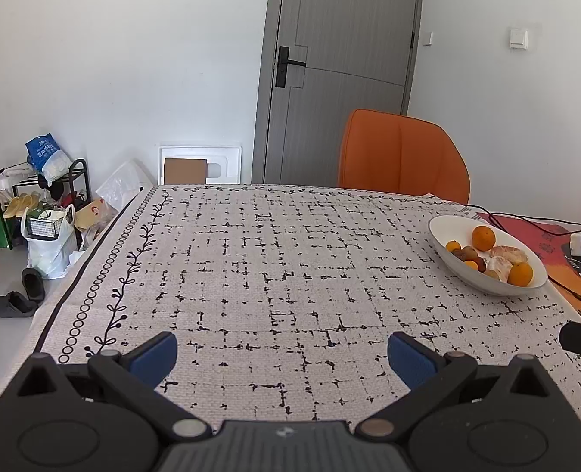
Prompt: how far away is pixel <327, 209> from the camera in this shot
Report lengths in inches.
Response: That's 21.1 in.

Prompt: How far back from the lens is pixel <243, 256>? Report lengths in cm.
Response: 37.9 cm, roughly.

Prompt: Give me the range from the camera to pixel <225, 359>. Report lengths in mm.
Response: Approximately 244 mm.

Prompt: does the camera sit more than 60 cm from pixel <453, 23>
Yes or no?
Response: Yes

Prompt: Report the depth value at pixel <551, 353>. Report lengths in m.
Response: Roughly 0.268 m from the viewpoint.

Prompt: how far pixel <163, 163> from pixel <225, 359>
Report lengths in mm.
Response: Straight line: 1663 mm.

